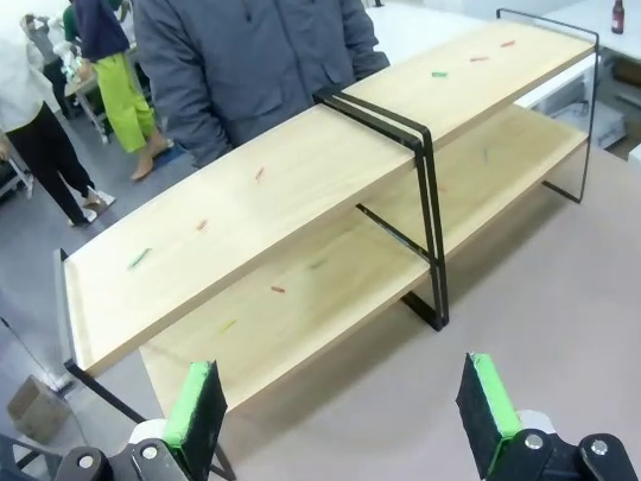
the depth at the spot at pixel (93, 207) (feet)?
7.7

For the spot at pixel (412, 68) and the spot at pixel (31, 346), whose distance to the camera is larger?
spot at pixel (31, 346)

what depth is the spot at pixel (106, 366) at
[feet]
1.2

In this photo, does the spot at pixel (11, 381) lie less than 9.1 ft from the point the shot was taken from?
Yep

farther from camera: the spot at pixel (82, 400) than the spot at pixel (342, 207)?
Yep

How far are the spot at pixel (412, 68) and the spot at pixel (11, 381) from each other (feet)?
7.2

Judging from the image, how far is the spot at pixel (82, 400) from the spot at pixel (106, 366) (feet)?
4.8

